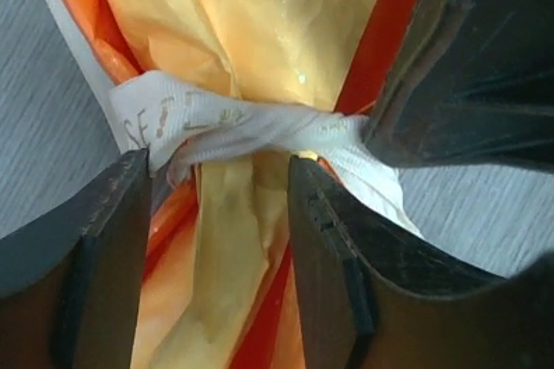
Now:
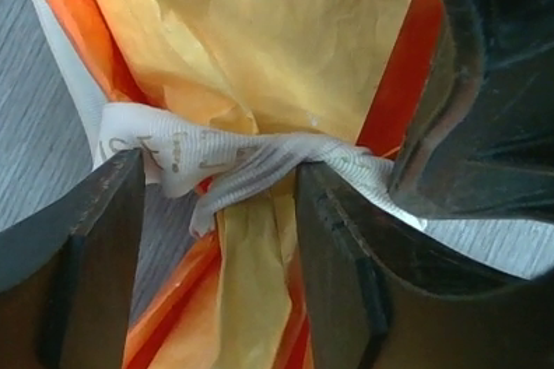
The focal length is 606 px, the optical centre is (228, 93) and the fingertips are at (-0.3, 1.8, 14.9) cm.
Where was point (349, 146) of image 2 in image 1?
[328, 114]
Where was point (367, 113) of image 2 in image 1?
[349, 67]
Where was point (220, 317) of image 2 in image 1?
[194, 267]
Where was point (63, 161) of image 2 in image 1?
[43, 112]
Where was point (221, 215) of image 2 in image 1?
[199, 167]
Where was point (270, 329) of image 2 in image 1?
[245, 282]
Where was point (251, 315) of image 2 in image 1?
[225, 266]
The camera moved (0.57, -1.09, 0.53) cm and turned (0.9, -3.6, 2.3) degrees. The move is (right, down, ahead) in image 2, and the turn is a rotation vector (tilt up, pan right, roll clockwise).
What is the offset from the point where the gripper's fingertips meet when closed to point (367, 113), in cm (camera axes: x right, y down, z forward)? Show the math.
Match in image 1: (349, 67)
Lens distortion: small
Corrected for the turn = (349, 67) rotated by (-0.9, 3.6, -2.3) degrees = (388, 71)
Disparity in y = 71 - 113 = -42 px
Pixels from centre = 71 - 93 = -22 px
Depth = (focal length × move down - pixels from centre × move ahead) / disparity = (606 × (-1.09) - (-22) × 0.53) / (-42) = (-660.54 - (-11.66)) / (-42) = -648.88 / (-42) = 15.4 cm
Right of the camera = (x - centre x) × depth / focal length = (367 - 228) × 15.4 / 606 = 3.5 cm
Down from the camera = (y - centre y) × depth / focal length = (113 - 93) × 15.4 / 606 = 0.5 cm
Offset = (right, down, depth) - fingertips = (3.5, 0.5, 15.4) - (-0.3, 1.8, 14.9) = (3.8, -1.3, 0.5) cm
Is that point where the fingertips would close? maybe
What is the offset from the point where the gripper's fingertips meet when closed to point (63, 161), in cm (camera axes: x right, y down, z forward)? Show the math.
Match in image 1: (43, 112)
Lens distortion: small
Corrected for the turn = (43, 112) rotated by (-0.9, 3.6, -2.3) degrees = (85, 128)
Disparity in y = 128 - 161 = -33 px
Pixels from centre = 128 - 93 = 35 px
Depth = (focal length × move down - pixels from centre × move ahead) / disparity = (606 × (-1.09) - 35 × 0.53) / (-33) = (-660.54 - 18.55) / (-33) = -679.09 / (-33) = 20.6 cm
Right of the camera = (x - centre x) × depth / focal length = (63 - 228) × 20.6 / 606 = -5.6 cm
Down from the camera = (y - centre y) × depth / focal length = (161 - 93) × 20.6 / 606 = 2.3 cm
Offset = (right, down, depth) - fingertips = (-5.6, 2.3, 20.6) - (-0.3, 1.8, 14.9) = (-5.3, 0.5, 5.7) cm
Is that point where the fingertips would close? no
